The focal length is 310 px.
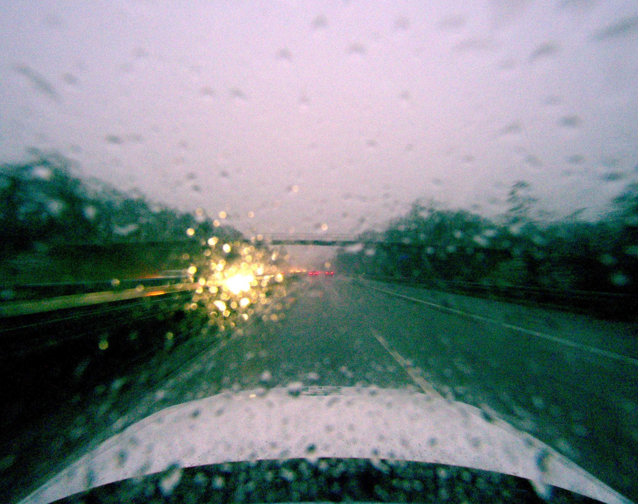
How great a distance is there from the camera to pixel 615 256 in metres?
35.6

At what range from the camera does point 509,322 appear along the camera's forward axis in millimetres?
8686

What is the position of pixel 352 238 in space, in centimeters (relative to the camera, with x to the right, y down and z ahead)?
(459, -171, 4260)

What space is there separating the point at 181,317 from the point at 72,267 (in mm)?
40310

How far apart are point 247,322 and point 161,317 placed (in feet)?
7.93

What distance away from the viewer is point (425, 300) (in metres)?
15.4

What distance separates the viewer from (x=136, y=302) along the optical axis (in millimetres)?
7280

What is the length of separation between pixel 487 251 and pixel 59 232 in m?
52.3

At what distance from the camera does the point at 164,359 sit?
5386 mm

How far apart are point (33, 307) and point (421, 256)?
142ft

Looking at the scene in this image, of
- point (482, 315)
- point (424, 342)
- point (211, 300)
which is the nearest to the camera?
point (424, 342)

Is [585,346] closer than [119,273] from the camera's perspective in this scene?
Yes

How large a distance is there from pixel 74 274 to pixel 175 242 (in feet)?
39.4

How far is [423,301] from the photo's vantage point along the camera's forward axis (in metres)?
15.3

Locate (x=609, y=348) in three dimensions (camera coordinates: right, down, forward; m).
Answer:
(5.57, 1.84, 6.01)

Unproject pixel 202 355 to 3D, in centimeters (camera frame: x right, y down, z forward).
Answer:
(-211, 185, 552)

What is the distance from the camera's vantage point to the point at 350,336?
7.15 metres

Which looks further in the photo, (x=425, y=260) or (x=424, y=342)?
(x=425, y=260)

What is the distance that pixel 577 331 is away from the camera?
765 cm

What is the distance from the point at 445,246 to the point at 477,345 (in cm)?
3799

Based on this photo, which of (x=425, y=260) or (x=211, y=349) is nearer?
(x=211, y=349)

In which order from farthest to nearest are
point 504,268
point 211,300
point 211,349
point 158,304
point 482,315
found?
1. point 504,268
2. point 211,300
3. point 482,315
4. point 158,304
5. point 211,349

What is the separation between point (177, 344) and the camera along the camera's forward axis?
21.0 feet
